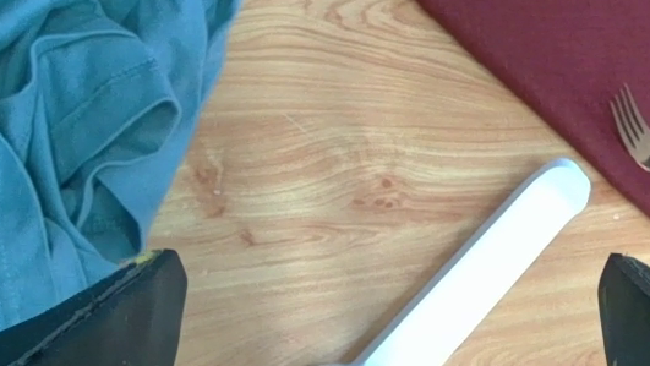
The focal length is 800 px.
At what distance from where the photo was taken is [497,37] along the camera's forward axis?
45.0 cm

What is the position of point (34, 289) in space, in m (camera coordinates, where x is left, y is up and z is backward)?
(0.114, -0.042, -0.326)

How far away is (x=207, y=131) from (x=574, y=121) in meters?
0.213

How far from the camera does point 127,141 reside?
352mm

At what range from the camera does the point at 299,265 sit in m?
0.395

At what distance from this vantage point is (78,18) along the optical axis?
0.359 metres

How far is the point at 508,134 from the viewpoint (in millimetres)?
444

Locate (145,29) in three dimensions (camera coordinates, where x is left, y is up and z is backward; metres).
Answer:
(0.078, 0.067, -0.357)

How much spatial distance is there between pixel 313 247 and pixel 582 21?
22.1 cm

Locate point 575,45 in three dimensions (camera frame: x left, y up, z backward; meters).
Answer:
(-0.152, 0.083, -0.469)

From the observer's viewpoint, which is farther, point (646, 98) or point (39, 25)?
point (646, 98)

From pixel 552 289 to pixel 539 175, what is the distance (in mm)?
65

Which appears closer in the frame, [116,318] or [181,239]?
[116,318]

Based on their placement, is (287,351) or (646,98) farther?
(646,98)

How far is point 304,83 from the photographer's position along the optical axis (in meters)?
0.413

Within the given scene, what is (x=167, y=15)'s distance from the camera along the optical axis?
1.174 ft

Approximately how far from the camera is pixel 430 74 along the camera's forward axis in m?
0.436

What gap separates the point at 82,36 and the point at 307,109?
0.118 metres

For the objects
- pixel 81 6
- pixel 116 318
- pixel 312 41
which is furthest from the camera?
pixel 312 41

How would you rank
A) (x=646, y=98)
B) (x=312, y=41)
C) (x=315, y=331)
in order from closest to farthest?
(x=315, y=331) → (x=312, y=41) → (x=646, y=98)

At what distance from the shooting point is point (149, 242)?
37.5 cm

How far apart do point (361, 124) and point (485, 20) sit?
0.330 ft

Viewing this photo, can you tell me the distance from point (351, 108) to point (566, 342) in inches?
6.89
